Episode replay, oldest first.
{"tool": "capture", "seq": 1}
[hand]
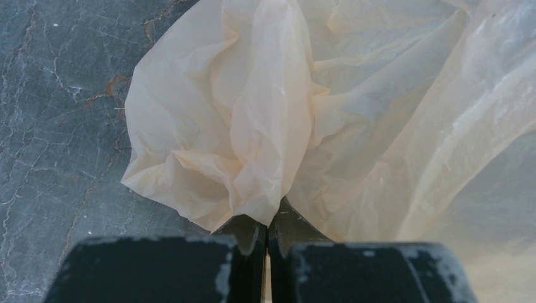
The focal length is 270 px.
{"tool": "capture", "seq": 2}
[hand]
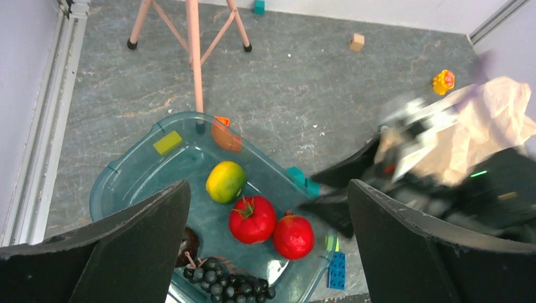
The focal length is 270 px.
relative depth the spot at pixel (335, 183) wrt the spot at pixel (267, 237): -7.8 cm
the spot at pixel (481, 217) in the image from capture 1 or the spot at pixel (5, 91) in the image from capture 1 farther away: the spot at pixel (481, 217) in the image from capture 1
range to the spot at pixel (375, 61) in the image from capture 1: 19.3 cm
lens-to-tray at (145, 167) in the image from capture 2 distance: 50.2 cm
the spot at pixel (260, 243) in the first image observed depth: 6.9 cm
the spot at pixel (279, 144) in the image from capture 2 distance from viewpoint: 58.7 cm
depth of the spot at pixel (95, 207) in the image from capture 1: 19.2 cm
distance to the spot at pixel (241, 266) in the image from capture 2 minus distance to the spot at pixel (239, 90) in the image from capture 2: -13.7 cm
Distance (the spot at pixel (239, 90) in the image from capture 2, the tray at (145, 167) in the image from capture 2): 25.8 cm
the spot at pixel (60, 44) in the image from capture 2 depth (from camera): 58.9 cm
